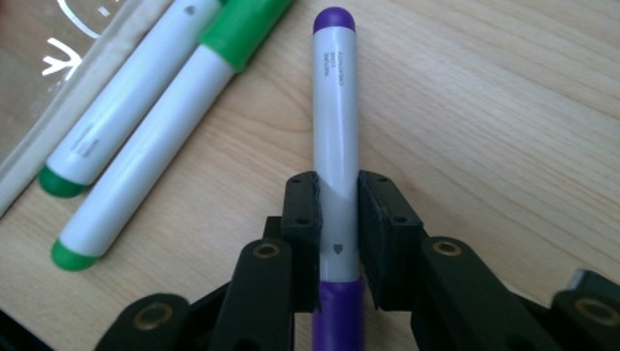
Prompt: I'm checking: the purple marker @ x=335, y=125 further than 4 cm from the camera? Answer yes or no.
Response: Yes.

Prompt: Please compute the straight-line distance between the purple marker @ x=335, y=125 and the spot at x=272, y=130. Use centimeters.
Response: 3.6 cm.

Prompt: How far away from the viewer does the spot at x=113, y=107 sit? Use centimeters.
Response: 10.7 cm.

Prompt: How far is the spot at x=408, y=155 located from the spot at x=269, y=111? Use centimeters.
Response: 5.2 cm.

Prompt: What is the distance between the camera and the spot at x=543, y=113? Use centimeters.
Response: 10.9 cm.

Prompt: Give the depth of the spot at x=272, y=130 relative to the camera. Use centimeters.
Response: 11.6 cm.

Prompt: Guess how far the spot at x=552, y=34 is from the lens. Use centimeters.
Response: 11.1 cm.

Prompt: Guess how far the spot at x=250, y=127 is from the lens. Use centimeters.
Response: 11.7 cm.

